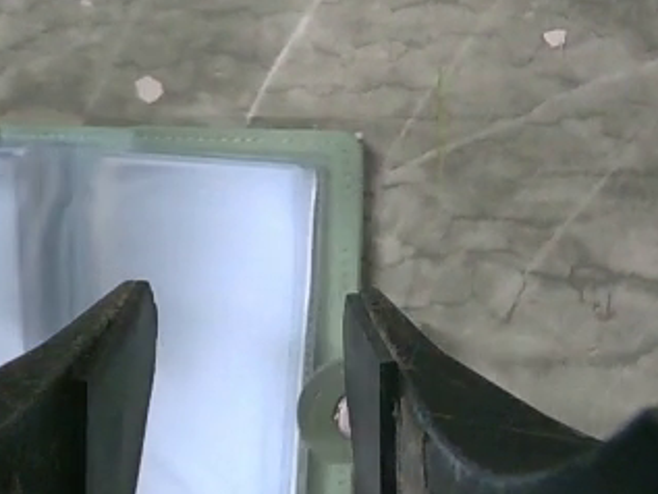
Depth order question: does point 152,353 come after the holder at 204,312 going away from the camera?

nope

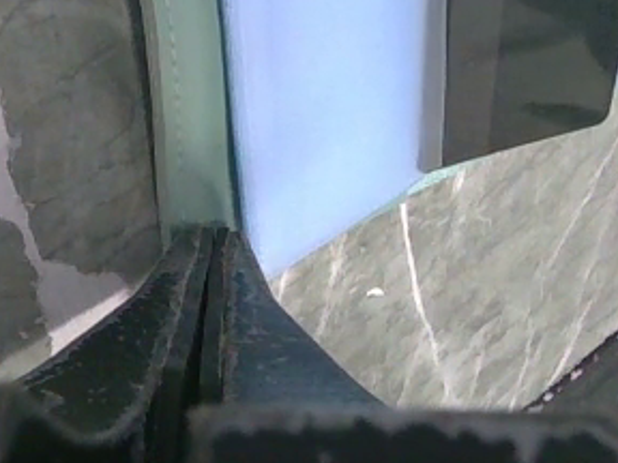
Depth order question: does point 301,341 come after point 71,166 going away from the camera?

nope

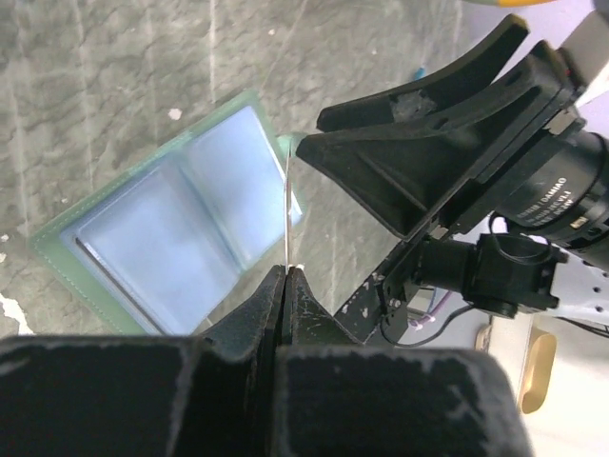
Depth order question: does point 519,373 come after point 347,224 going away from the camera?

yep

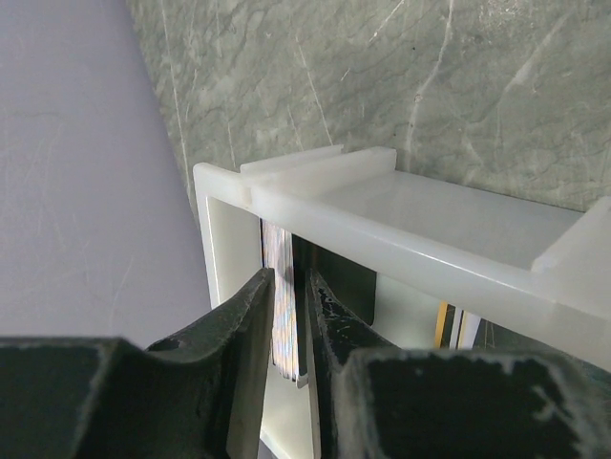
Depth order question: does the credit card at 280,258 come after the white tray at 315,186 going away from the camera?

yep

